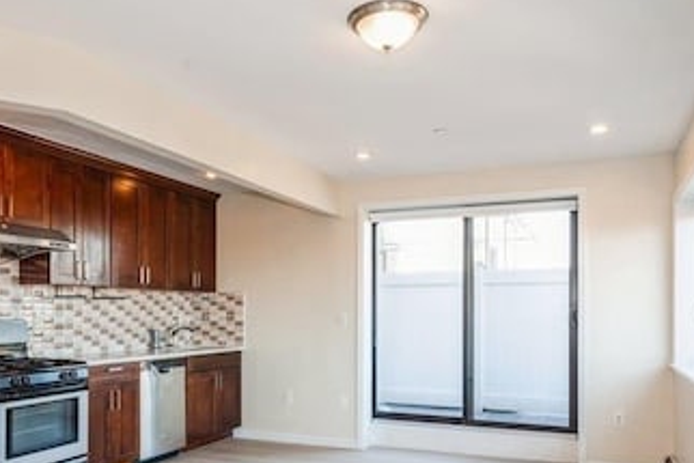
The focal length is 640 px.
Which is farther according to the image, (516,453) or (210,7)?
(516,453)

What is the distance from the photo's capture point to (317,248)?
604 cm

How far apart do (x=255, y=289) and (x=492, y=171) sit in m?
2.45

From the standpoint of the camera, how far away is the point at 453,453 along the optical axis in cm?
549

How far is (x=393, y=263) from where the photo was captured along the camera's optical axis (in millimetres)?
6206

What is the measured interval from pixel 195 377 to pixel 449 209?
8.78 ft

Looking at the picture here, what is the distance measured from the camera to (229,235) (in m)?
6.37

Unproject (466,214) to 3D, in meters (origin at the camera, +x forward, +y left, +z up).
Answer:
(5.75, -1.02, 0.12)

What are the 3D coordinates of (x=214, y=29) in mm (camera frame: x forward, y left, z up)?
(2794, 572, 846)

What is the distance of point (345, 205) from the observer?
5960 mm

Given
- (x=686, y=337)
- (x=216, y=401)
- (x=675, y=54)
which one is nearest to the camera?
(x=675, y=54)

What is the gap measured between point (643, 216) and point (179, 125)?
3.54 meters

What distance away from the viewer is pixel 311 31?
285 centimetres

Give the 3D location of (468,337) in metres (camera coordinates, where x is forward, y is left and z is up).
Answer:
(5.83, -1.09, -0.97)

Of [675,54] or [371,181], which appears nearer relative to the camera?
[675,54]

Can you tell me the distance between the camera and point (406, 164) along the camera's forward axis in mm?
5364

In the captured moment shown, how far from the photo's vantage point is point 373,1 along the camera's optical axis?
102 inches

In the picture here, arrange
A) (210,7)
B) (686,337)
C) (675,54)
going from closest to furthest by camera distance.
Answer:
(210,7) < (675,54) < (686,337)

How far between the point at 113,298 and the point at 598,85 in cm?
399

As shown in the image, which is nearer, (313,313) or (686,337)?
(686,337)

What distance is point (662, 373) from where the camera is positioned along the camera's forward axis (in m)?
4.92

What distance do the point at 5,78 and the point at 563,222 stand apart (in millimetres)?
4431

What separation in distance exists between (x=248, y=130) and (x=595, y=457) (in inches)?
143
